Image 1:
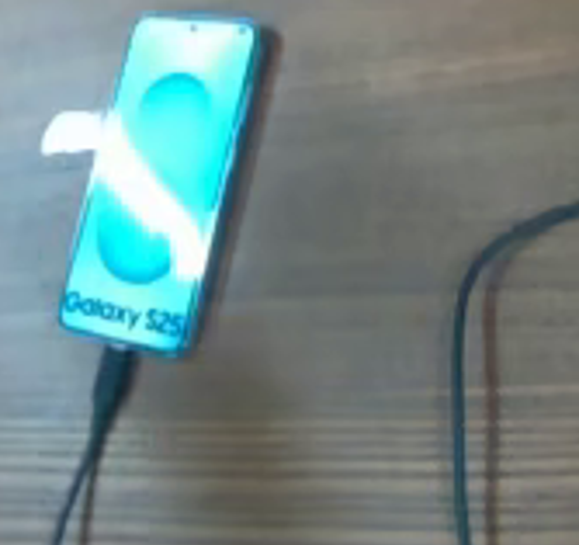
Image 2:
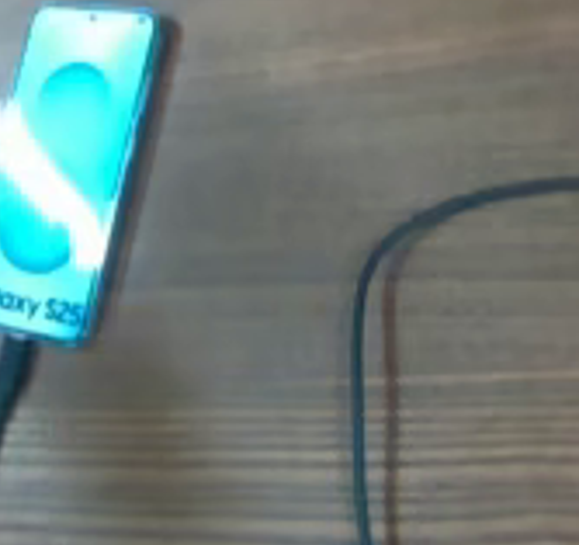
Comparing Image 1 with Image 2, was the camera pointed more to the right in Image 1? no
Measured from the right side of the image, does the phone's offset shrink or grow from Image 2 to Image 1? shrink
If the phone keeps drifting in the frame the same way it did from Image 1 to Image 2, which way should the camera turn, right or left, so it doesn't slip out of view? left
